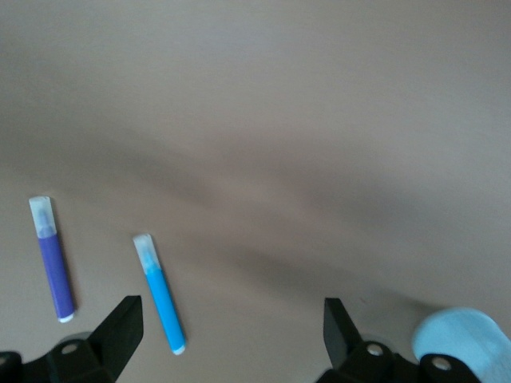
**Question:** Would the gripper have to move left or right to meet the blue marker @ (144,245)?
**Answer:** Left

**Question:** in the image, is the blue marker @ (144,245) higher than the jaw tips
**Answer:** Yes

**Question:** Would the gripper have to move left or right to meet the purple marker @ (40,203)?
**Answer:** Left

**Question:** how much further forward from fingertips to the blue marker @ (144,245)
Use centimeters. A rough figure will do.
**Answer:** 12 cm

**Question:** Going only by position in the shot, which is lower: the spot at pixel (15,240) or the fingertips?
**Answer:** The fingertips

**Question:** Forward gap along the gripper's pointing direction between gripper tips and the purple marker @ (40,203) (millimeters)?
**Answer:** 115 mm

